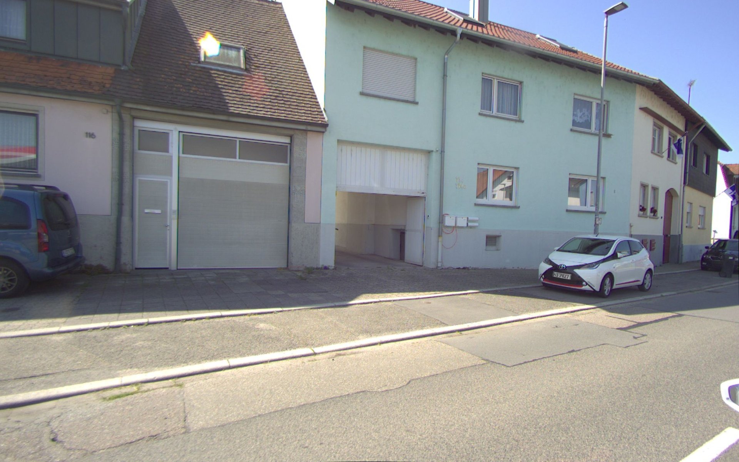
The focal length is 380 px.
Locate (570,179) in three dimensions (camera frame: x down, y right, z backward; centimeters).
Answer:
(-206, 786, -1504)

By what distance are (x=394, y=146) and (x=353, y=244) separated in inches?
210

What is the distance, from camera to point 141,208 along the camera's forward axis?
9.32 meters

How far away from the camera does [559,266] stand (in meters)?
9.48

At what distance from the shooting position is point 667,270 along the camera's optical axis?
48.8ft

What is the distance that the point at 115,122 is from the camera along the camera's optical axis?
8.63 meters

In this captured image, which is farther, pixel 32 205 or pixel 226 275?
pixel 226 275

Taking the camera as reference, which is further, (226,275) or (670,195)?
(670,195)

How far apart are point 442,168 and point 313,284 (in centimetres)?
605

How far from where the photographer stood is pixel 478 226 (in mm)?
12683

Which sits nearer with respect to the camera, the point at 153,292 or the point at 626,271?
the point at 153,292

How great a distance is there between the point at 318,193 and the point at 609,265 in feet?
25.3

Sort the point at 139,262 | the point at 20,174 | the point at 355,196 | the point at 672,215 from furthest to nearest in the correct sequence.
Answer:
the point at 672,215 > the point at 355,196 > the point at 139,262 > the point at 20,174

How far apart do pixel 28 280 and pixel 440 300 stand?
794cm

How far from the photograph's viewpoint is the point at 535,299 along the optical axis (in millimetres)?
8145

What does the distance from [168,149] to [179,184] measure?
0.84 metres

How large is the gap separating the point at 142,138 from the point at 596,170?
13.4 metres

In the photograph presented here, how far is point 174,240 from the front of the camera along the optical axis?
379 inches

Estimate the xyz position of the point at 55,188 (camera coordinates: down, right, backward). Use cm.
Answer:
(-83, -601, -718)

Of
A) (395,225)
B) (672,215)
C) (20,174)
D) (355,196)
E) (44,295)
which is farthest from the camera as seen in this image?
(672,215)

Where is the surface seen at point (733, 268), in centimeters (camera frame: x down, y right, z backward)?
(150, 1621, -1703)

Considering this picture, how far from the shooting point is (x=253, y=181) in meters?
10.2

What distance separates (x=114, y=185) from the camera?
343 inches
